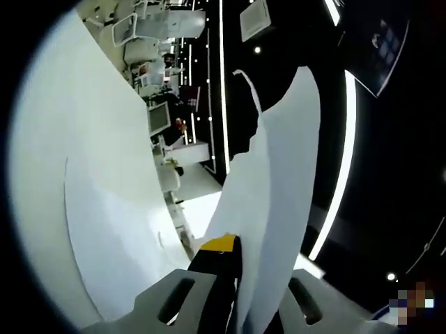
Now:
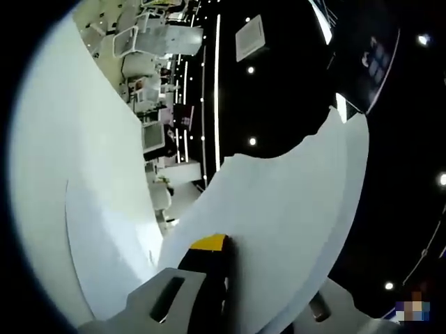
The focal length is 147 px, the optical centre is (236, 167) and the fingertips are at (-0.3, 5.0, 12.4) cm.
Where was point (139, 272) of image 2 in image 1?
[149, 259]
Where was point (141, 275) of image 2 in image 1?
[150, 262]
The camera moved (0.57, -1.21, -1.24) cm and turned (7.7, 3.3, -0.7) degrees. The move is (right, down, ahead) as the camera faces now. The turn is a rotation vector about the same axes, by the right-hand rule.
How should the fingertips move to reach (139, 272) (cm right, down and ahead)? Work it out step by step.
In image 1: (149, 259)
Lens distortion: too large to triangulate
Estimated depth ≈ 17.3 cm
Right of the camera ≈ -18.0 cm
Down from the camera ≈ 19.4 cm
Offset = (right, down, depth) − fingertips = (-18.0, 19.4, 17.3) − (-0.3, 5.0, 12.4) = (-17.7, 14.4, 4.9) cm
Is that point where the fingertips would close? no
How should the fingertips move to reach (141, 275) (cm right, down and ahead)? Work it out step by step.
In image 1: (150, 262)
Lens distortion: too large to triangulate
Estimated depth ≈ 17.1 cm
Right of the camera ≈ -17.8 cm
Down from the camera ≈ 20.1 cm
Offset = (right, down, depth) − fingertips = (-17.8, 20.1, 17.1) − (-0.3, 5.0, 12.4) = (-17.5, 15.1, 4.7) cm
Is that point where the fingertips would close? no
